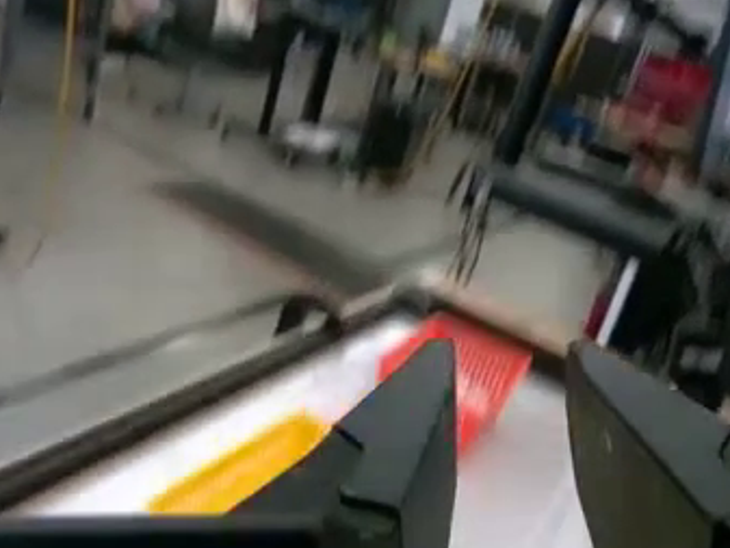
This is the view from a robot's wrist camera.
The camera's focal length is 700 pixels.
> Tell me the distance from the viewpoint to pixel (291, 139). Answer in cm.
480.8
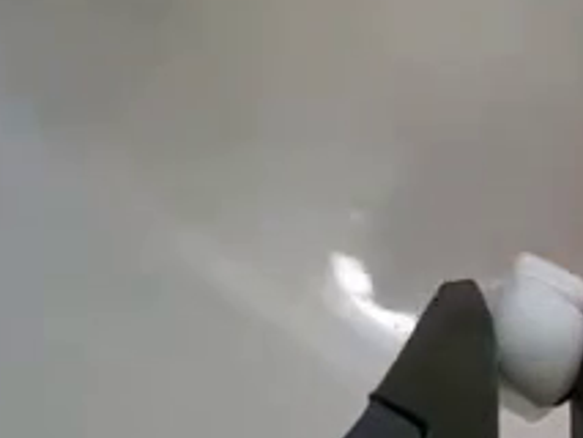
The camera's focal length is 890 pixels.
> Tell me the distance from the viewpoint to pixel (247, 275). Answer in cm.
25.3
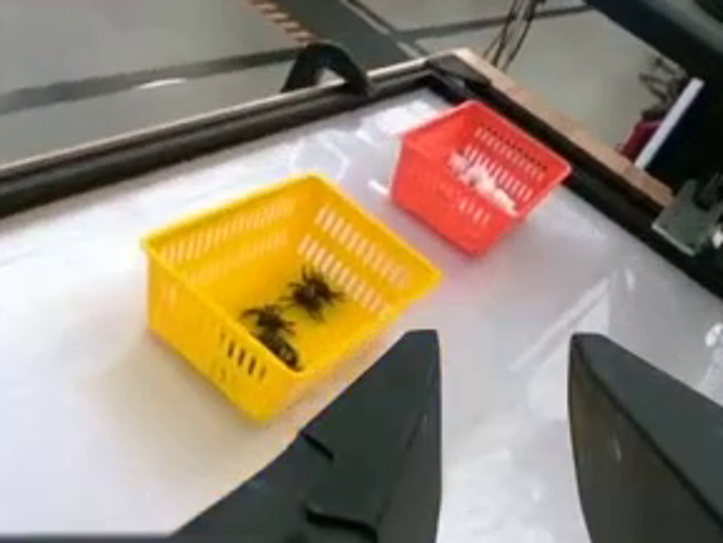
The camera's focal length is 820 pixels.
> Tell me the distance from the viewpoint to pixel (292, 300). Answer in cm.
51.2
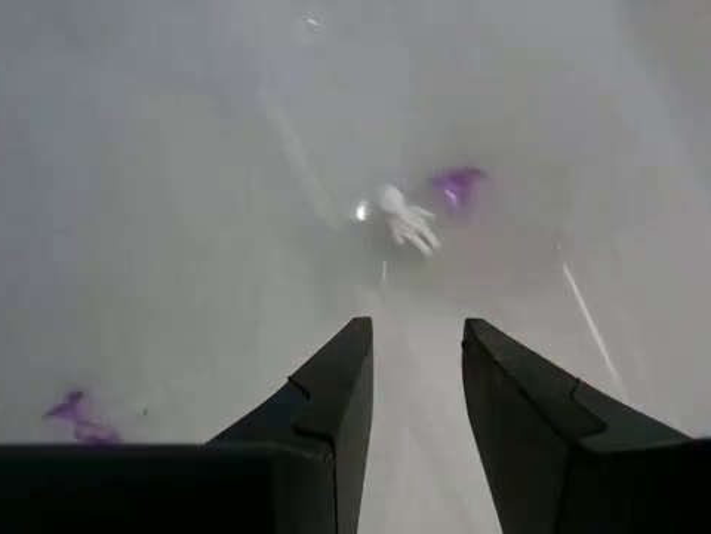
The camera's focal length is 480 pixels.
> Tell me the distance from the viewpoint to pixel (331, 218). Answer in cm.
22.6
